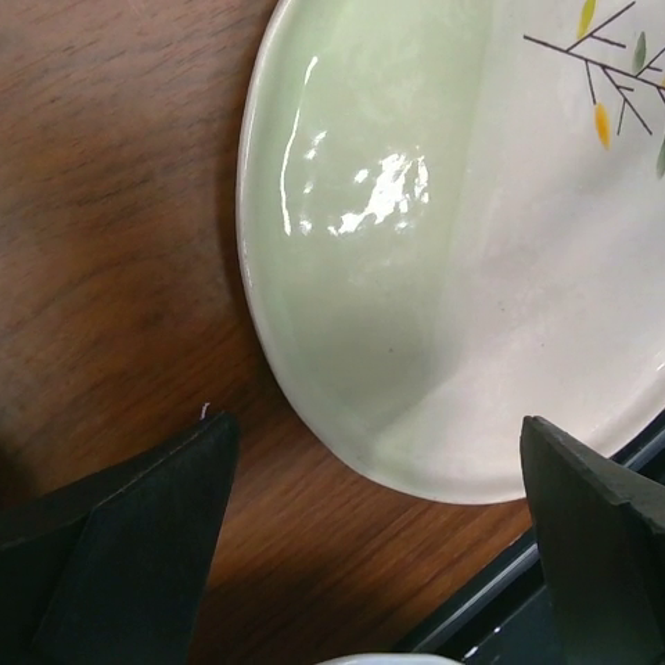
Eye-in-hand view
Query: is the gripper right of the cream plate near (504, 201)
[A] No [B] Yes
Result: [A] No
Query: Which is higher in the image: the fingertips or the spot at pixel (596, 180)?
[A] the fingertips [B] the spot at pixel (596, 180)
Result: [B] the spot at pixel (596, 180)
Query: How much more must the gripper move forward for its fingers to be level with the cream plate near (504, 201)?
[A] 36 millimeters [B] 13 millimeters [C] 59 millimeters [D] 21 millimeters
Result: [C] 59 millimeters
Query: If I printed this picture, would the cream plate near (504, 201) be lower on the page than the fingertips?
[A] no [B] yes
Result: [A] no
